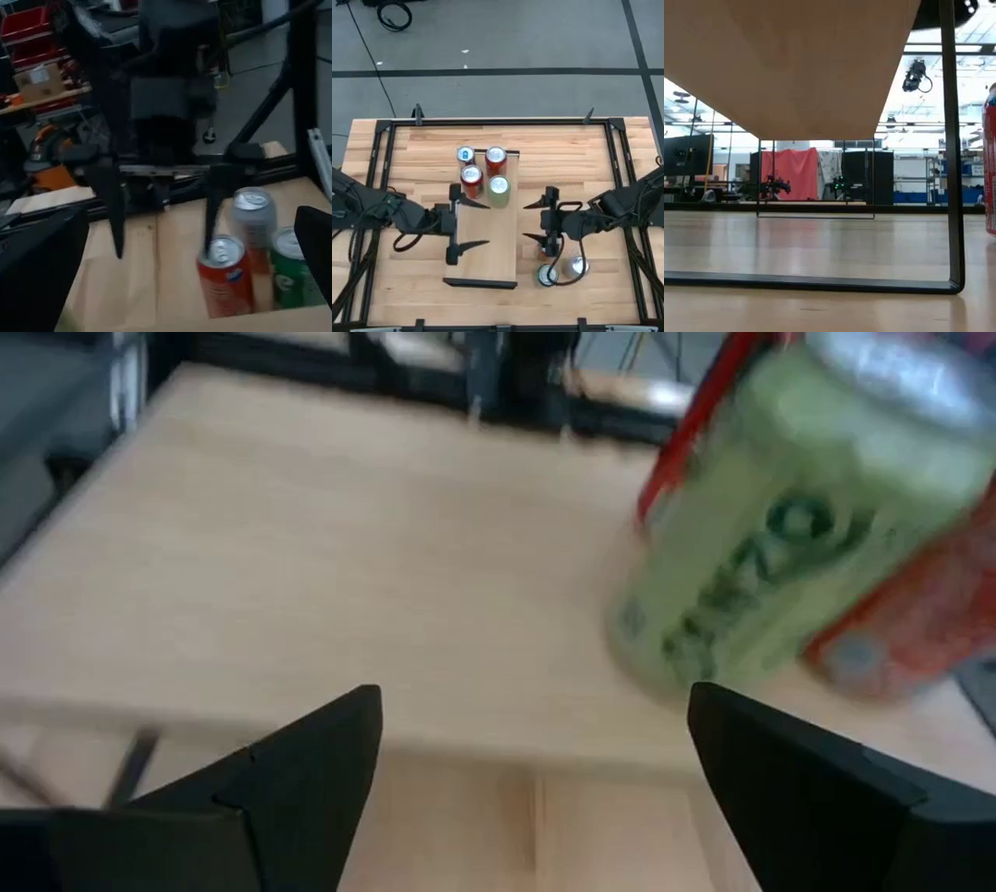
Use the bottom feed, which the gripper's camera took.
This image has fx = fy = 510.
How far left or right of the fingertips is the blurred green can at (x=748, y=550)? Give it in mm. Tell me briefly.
From here, 62 millimetres to the right.
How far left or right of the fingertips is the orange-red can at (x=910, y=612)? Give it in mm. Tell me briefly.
From here, 147 millimetres to the right.
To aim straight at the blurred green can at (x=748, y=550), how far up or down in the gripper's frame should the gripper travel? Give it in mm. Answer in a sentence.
Offset is 22 millimetres up.
